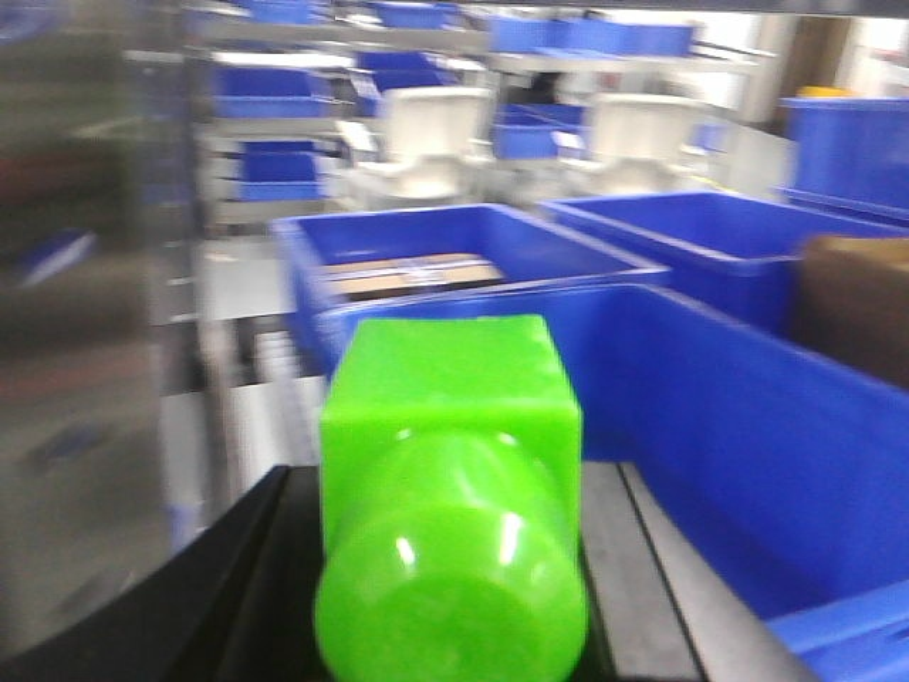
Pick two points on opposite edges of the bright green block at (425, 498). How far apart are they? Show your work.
True size ~ 3.4 cm
Edge pixels: (323, 498), (578, 498)
Apparent size = 578 - 323 = 255 px
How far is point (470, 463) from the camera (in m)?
0.085
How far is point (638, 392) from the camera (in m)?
0.671
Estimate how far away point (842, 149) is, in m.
1.096
